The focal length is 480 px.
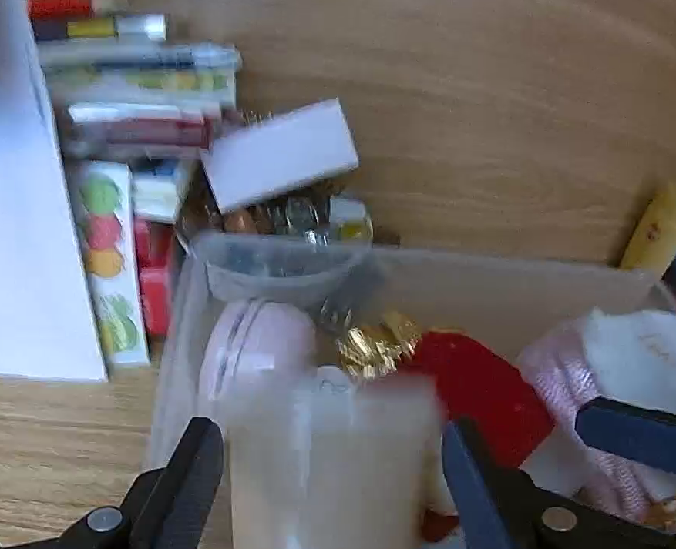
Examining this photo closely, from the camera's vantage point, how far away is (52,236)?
16.5 cm

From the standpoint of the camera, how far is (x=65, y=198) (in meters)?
0.156

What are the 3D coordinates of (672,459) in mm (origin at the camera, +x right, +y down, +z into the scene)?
(106, 56, 114)

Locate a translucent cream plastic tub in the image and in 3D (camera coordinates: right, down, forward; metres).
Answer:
(329, 503), at (-0.002, 0.062, 0.118)

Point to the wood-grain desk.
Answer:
[491, 118]

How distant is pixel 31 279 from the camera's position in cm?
17.5

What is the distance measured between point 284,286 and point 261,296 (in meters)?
0.012

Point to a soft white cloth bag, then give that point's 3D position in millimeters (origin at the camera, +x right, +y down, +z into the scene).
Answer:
(660, 356), at (134, 32, 161)

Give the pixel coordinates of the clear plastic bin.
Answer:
[491,279]

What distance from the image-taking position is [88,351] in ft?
0.674

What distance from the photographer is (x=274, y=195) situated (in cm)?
23.4

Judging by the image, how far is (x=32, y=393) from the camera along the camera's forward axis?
0.201 metres

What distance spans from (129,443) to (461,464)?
16.1cm

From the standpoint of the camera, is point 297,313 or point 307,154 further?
point 307,154

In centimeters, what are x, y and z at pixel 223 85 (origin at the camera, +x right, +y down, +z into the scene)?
(-4.7, -7.9, 18.1)

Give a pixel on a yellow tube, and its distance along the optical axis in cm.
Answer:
(657, 225), 33.0 cm

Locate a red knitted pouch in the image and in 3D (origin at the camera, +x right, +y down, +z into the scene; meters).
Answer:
(483,379), at (0.055, 0.039, 0.169)

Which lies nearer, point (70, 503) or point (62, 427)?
point (70, 503)

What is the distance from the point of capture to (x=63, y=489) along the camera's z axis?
167 mm

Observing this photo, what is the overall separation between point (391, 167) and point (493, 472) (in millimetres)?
249

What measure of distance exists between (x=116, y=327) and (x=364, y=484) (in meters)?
0.150

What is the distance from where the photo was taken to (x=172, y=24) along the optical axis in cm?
23.1

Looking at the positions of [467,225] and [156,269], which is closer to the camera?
[156,269]
